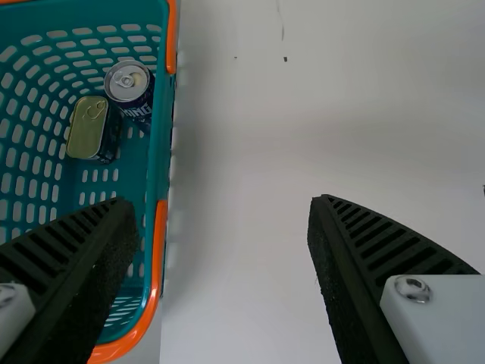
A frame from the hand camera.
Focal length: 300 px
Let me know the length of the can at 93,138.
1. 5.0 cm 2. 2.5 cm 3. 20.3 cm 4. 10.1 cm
4.
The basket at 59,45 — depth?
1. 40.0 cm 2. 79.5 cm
1.
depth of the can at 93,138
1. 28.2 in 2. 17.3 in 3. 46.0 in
2.
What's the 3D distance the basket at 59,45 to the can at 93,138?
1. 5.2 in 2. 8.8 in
1.
